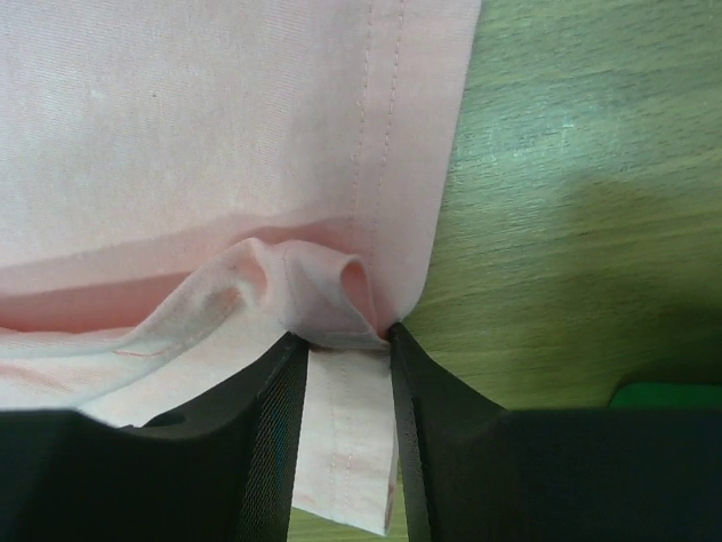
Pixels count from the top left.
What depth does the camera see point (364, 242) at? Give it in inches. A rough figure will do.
About 5 inches

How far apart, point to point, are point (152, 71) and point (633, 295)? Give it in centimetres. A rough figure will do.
About 15 centimetres

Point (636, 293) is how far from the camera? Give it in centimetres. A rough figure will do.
About 14 centimetres

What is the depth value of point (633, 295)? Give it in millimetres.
About 140 millimetres

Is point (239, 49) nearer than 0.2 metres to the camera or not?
Yes

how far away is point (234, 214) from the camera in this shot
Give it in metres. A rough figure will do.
About 0.13 metres

